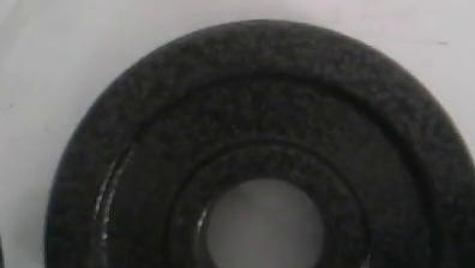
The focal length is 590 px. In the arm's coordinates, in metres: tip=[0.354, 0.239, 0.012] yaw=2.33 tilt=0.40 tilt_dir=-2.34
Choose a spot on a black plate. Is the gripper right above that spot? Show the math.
Black plate: pixel (268, 220)
Spot straight below the gripper: (245, 226)
Gap right in the picture ~ 0.006 m
Gap up in the picture ~ 0.002 m
Picture right, in the arm's axes = (cos(yaw), sin(yaw)) = (cos(2.33), sin(2.33)) = (-0.688, 0.725)
Picture up, in the arm's axes = (-sin(yaw), cos(yaw)) = (-0.725, -0.688)
Move = gap right * picture right + gap up * picture up = 0.006 * (-0.688, 0.725) + 0.002 * (-0.725, -0.688) = (-0.006, 0.003) m
Goal = tip + move = (0.354, 0.239) + (-0.006, 0.003) = (0.348, 0.242) m
Distance to move = sqrt((-0.006)**2 + 0.003**2) = 0.007 m
Lined up (within 0.02 m)? 0.007 < 0.02, so yes
